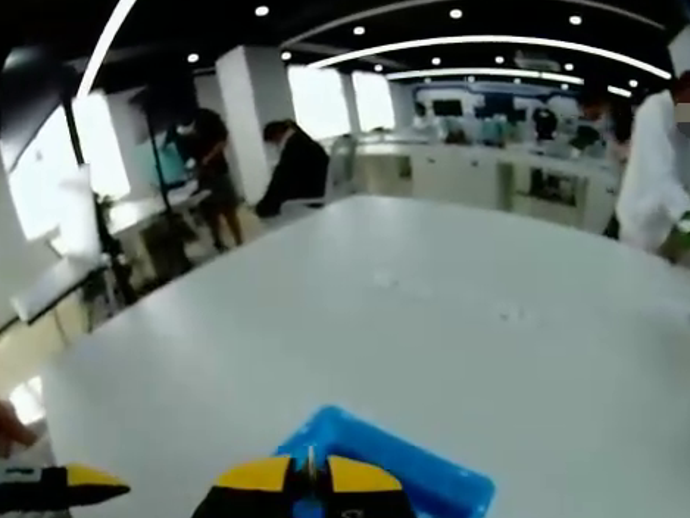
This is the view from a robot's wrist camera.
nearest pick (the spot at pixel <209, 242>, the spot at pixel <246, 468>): The spot at pixel <246, 468>.
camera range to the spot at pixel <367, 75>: 16.9 feet.
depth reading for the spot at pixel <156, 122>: 4.7 feet.
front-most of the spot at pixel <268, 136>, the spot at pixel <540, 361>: The spot at pixel <540, 361>.
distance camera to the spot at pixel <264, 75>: 10.9 feet.
